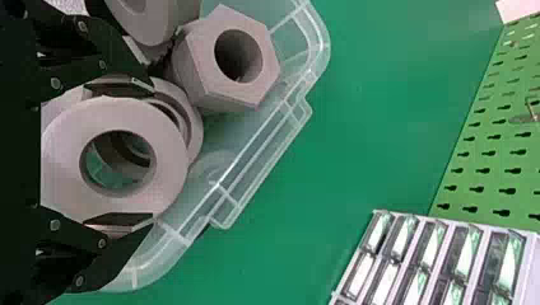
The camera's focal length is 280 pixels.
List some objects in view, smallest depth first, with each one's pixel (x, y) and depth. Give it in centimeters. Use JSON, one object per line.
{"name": "clear plastic bin", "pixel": [240, 150], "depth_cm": 21.7}
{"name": "gray hexagonal nut", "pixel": [226, 60], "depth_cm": 30.6}
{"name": "green perforated pegboard", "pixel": [492, 177], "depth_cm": 55.4}

